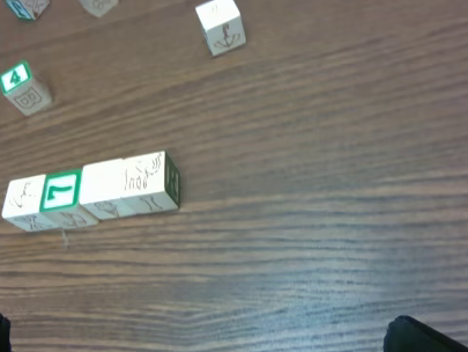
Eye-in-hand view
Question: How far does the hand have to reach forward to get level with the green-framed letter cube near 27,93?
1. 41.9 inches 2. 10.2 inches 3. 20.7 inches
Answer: 2

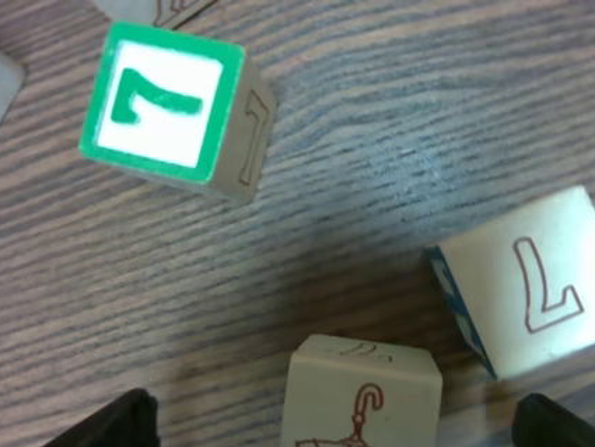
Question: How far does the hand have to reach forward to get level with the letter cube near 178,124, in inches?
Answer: 0.8 inches

